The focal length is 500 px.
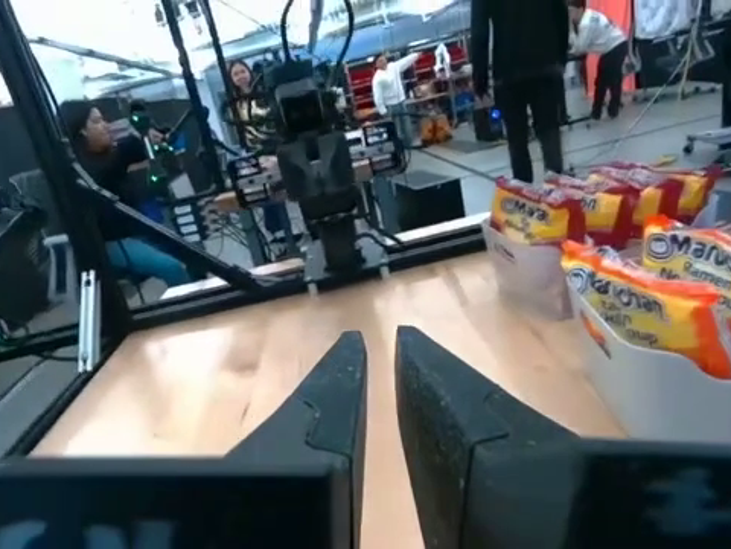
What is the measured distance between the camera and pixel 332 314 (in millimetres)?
634

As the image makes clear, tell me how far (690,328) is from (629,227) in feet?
0.827

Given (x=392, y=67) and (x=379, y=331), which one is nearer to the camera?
(x=379, y=331)

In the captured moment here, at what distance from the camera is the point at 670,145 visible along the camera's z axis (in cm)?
362.6

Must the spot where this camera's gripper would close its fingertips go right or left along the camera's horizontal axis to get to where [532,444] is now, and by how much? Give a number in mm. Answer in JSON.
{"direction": "right", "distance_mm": 19}

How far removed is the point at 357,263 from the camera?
2.408ft

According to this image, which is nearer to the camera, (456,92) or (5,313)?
(5,313)

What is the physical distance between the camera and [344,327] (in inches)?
23.35

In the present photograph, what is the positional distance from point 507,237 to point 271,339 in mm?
300

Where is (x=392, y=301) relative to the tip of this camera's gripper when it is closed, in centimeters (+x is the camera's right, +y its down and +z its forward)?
(3.2, 1.6, 52.9)

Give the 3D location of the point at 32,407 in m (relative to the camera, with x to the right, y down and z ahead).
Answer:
(-0.397, 0.159, 0.555)

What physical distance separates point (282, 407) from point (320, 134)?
1.612 feet

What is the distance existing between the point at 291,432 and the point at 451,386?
28mm

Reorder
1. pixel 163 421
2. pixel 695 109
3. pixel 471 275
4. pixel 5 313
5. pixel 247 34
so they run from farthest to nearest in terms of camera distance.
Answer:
1. pixel 695 109
2. pixel 247 34
3. pixel 5 313
4. pixel 471 275
5. pixel 163 421

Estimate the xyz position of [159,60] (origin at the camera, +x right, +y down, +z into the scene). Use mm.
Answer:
(-1649, -1711, 3804)

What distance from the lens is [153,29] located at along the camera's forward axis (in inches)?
146.79

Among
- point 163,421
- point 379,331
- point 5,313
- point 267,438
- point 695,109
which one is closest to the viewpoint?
point 267,438

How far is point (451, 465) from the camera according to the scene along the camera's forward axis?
68 millimetres

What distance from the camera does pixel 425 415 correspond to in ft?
0.258

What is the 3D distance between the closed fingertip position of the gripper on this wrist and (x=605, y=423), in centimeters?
31.4

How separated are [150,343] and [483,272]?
46.9cm

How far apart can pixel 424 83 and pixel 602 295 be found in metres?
4.390

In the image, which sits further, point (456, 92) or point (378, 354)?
point (456, 92)

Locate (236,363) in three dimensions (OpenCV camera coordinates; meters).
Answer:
(-0.150, 0.103, 0.565)

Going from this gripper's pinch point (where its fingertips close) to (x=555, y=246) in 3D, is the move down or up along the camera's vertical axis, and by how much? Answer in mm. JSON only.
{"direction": "up", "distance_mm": 47}

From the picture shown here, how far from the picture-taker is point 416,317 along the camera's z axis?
577 millimetres

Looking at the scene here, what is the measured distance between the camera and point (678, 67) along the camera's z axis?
394.9cm
